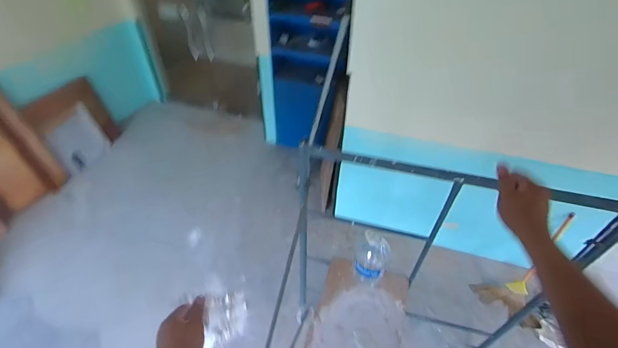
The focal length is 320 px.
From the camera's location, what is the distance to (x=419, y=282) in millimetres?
2335

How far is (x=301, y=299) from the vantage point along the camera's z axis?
210.2 centimetres

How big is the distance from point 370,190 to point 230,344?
1.508 m

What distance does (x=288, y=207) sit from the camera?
113.17 inches

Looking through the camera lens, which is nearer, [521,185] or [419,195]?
[521,185]

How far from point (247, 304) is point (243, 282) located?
0.561 ft

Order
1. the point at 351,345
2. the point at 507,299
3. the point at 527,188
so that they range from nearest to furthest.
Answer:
1. the point at 527,188
2. the point at 351,345
3. the point at 507,299

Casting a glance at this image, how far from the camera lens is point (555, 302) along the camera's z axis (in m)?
0.457

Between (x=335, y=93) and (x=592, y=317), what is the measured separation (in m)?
2.178

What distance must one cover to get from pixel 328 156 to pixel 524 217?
2245 millimetres

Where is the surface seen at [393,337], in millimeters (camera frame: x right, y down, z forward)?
(395, 763, 1496)

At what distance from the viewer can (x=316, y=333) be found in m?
1.462

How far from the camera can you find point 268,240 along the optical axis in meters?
2.782

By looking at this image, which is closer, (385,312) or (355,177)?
(385,312)

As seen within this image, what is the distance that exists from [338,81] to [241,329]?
191.0 cm

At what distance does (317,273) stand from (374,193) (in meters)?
0.817

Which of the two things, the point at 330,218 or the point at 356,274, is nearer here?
the point at 356,274

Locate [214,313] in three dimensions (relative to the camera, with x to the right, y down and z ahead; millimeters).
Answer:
(-690, 1019, 2350)

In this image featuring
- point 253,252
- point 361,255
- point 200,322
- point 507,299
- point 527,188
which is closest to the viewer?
point 527,188

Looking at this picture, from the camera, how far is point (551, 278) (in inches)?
18.08

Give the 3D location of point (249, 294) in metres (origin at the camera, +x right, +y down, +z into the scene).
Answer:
(-0.476, 0.966, 2.580)

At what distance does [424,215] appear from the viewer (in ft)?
7.737

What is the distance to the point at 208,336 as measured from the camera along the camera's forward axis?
7.398 feet
